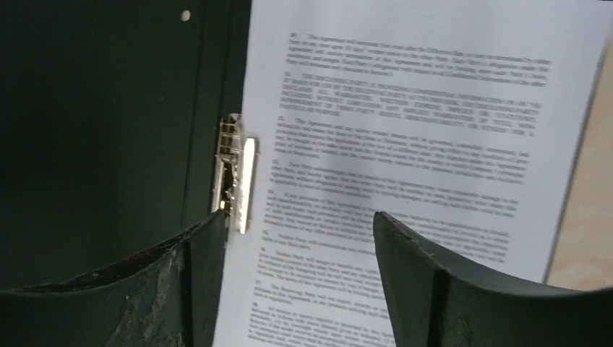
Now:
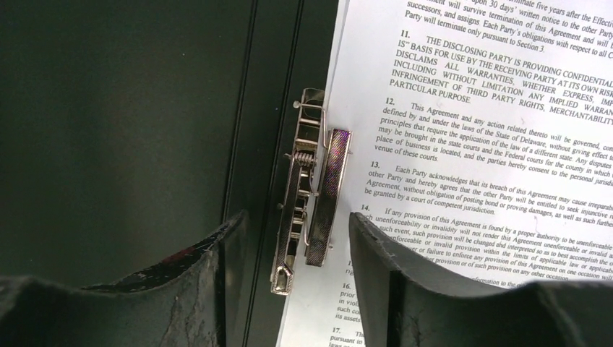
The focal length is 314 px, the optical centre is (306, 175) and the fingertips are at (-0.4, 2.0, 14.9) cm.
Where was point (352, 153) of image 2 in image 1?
[259, 154]
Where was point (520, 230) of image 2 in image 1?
[395, 212]
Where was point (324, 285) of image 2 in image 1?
[248, 247]
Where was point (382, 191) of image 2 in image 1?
[281, 180]
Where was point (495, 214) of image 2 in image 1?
[372, 198]
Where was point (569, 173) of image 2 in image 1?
[431, 166]
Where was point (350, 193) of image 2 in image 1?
[260, 181]
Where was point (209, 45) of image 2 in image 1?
[173, 92]
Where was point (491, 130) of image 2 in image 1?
[359, 135]
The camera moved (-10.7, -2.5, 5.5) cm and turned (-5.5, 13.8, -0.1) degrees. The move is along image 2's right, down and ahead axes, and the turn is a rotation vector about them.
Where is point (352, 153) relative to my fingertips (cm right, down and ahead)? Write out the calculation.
In image 1: (259, 154)
Lens distortion: small
Without the rotation = (259, 154) rotated by (5.5, -13.8, 0.1) degrees = (176, 121)
Parallax in x = 176 - 352 = -176 px
Pixels from centre = 176 - 306 = -130 px
Depth = (focal length * move right - pixels from centre * move ahead) / parallax = (314 * (-10.7) - (-130) * 5.5) / (-176) = (-3359.8 - (-715)) / (-176) = -2644.8 / (-176) = 15.0 cm
Right of the camera = (x - centre x) * depth / focal length = (352 - 306) * 15.0 / 314 = 2.2 cm
Down from the camera = (y - centre y) * depth / focal length = (153 - 175) * 15.0 / 314 = -1.1 cm
From the fingertips = (right, down, depth) - fingertips = (2.2, -1.1, 15.0) - (-0.4, 2.0, 14.9) = (2.6, -3.1, 0.1) cm
Between the fingers? no
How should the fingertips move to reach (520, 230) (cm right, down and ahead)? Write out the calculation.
In image 1: (395, 212)
Lens distortion: small
Without the rotation = (395, 212) rotated by (5.5, -13.8, 0.1) degrees = (317, 181)
Parallax in x = 317 - 520 = -203 px
Pixels from centre = 317 - 306 = 11 px
Depth = (focal length * move right - pixels from centre * move ahead) / parallax = (314 * (-10.7) - 11 * 5.5) / (-203) = (-3359.8 - 60.5) / (-203) = -3420.3 / (-203) = 16.8 cm
Right of the camera ~ 11.6 cm
Down from the camera ~ 3.0 cm
From the fingertips = (right, down, depth) - fingertips = (11.6, 3.0, 16.8) - (-0.4, 2.0, 14.9) = (12.0, 1.0, 1.9) cm
Between the fingers? no
